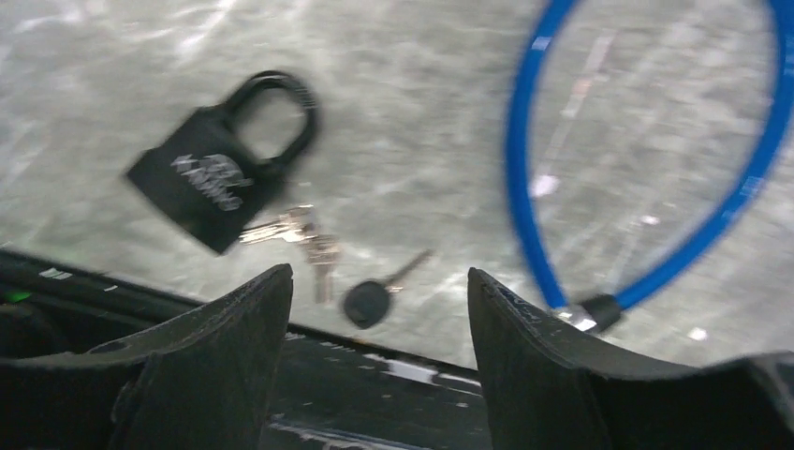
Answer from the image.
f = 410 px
Measured from the camera, what are the coordinates of the key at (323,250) along x right, y down, z forward? Please use cm.

(-4.1, 1.3, 22.8)

In the camera's frame, with x right, y down, z forward, what is the (x, y, z) position of the black padlock in cm?

(-8.6, -2.1, 18.2)

